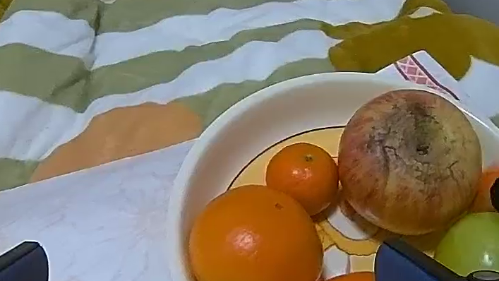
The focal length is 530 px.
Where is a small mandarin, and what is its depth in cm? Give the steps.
Pixel: (303, 177)
Opposite edges: (275, 154), (336, 195)
Apparent size = √((336 − 275)² + (195 − 154)²) = 73 px
Actual size ≈ 3.7 cm
Distance = focal length × actual size ÷ apparent size = 530 × 3.7 ÷ 73 = 26.9 cm
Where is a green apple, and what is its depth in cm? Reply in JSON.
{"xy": [488, 250], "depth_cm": 20.1}
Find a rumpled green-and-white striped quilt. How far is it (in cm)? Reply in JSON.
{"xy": [72, 3], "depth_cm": 66.1}
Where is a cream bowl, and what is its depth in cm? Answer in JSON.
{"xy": [213, 144], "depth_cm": 26.7}
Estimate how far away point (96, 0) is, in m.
0.708
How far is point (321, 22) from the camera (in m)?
0.643
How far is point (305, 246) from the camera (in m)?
0.213
